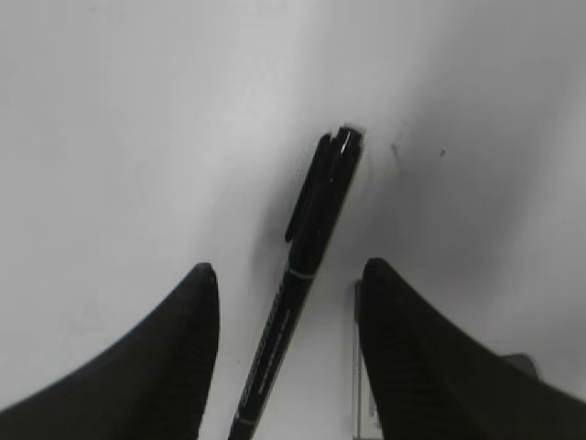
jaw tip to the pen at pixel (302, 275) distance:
1.7 centimetres.
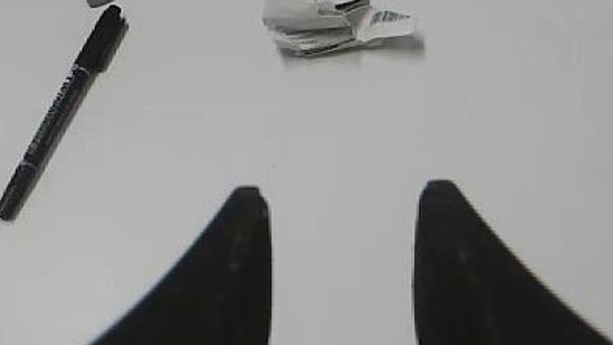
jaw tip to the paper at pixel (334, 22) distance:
29.8 centimetres.
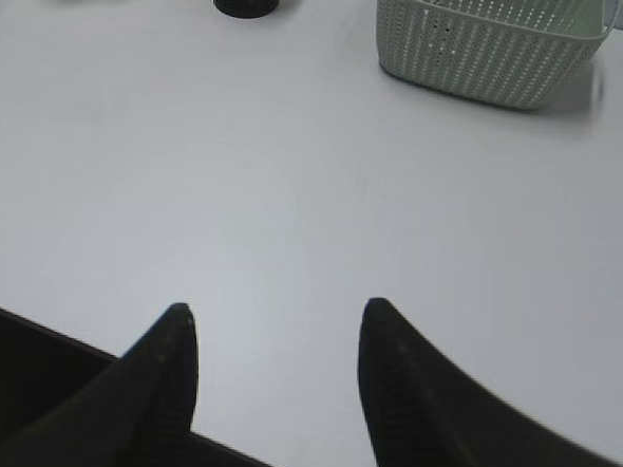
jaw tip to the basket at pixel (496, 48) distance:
40.1 centimetres.
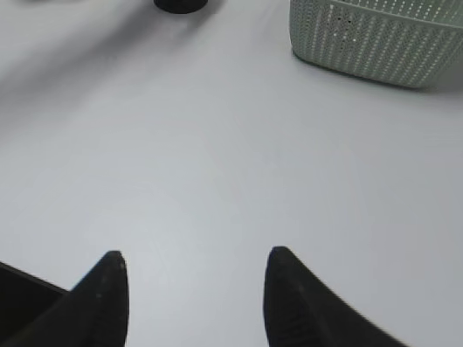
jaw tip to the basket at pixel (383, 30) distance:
39.8 centimetres.
